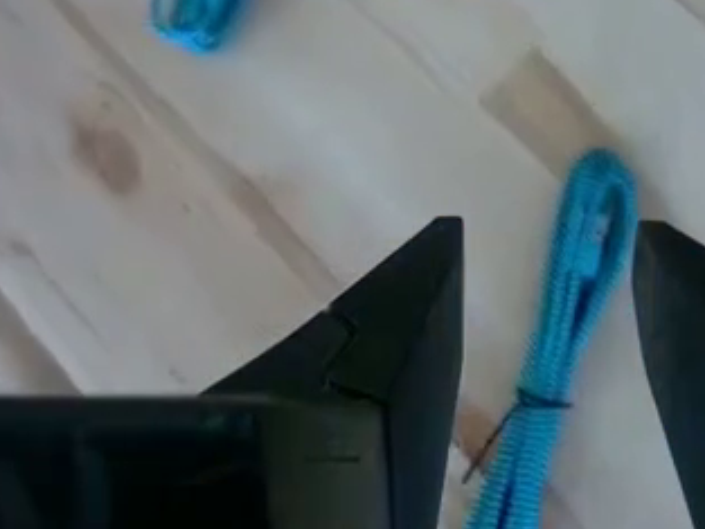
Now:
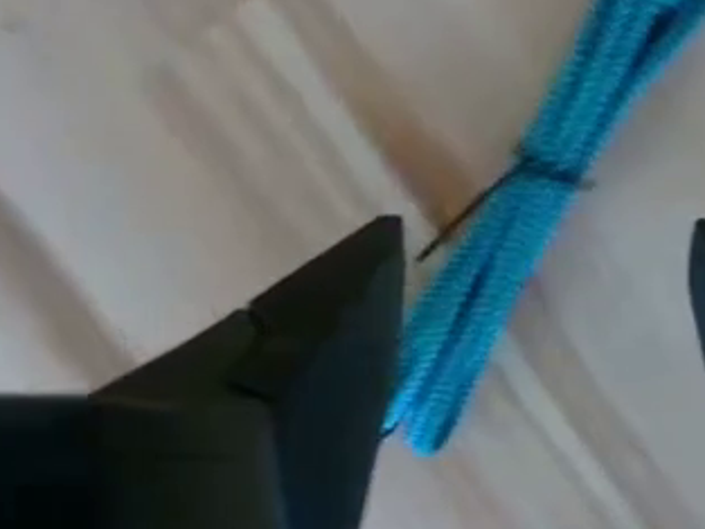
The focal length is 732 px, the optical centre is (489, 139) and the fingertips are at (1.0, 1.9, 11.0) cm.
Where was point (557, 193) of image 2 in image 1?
[549, 412]
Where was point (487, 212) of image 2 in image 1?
[505, 435]
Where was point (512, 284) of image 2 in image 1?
[534, 489]
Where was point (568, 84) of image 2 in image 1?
[539, 336]
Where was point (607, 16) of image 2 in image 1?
[553, 287]
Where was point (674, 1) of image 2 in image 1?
[592, 275]
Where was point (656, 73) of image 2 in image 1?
[590, 331]
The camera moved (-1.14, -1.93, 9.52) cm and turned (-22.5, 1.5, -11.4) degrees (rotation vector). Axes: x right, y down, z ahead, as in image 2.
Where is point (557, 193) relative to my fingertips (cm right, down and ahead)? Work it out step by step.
Match in image 1: (549, 412)
Lens distortion: small
Without the rotation = (549, 412) rotated by (22.5, -1.5, 11.4) degrees = (503, 119)
Parallax in y = 119 - 193 = -74 px
Pixels from centre = 119 - 139 = -20 px
Depth = (focal length × move down - pixels from centre × move ahead) / parallax = (732 × (-1.93) - (-20) × 9.52) / (-74) = (-1412.76 - (-190.4)) / (-74) = -1222.36 / (-74) = 16.5 cm
Right of the camera = (x - centre x) × depth / focal length = (557 - 489) × 16.5 / 732 = 1.5 cm
Down from the camera = (y - centre y) × depth / focal length = (193 - 139) × 16.5 / 732 = 1.2 cm
Offset = (right, down, depth) - fingertips = (1.5, 1.2, 16.5) - (1.0, 1.9, 11.0) = (0.5, -0.7, 5.5) cm
Between the fingers? no
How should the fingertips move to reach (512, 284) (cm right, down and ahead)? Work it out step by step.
Match in image 1: (534, 489)
Lens distortion: small
Without the rotation = (534, 489) rotated by (22.5, -1.5, 11.4) degrees = (475, 180)
Parallax in y = 180 - 284 = -104 px
Pixels from centre = 180 - 139 = 41 px
Depth = (focal length × move down - pixels from centre × move ahead) / parallax = (732 × (-1.93) - 41 × 9.52) / (-104) = (-1412.76 - 390.32) / (-104) = -1803.08 / (-104) = 17.3 cm
Right of the camera = (x - centre x) × depth / focal length = (512 - 489) × 17.3 / 732 = 0.5 cm
Down from the camera = (y - centre y) × depth / focal length = (284 - 139) × 17.3 / 732 = 3.4 cm
Offset = (right, down, depth) - fingertips = (0.5, 3.4, 17.3) - (1.0, 1.9, 11.0) = (-0.5, 1.5, 6.3) cm
Between the fingers? no
